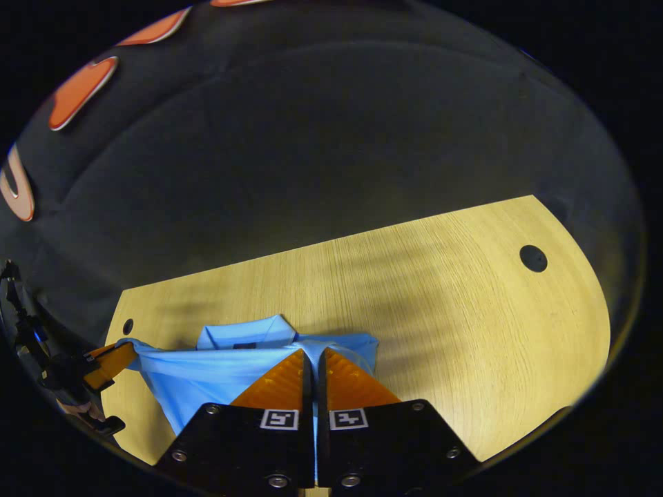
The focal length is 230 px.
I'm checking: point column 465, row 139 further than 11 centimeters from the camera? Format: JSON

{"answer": true}

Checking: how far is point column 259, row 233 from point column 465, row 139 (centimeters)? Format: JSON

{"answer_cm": 30.3}

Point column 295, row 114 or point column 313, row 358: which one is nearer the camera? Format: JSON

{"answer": "point column 313, row 358"}

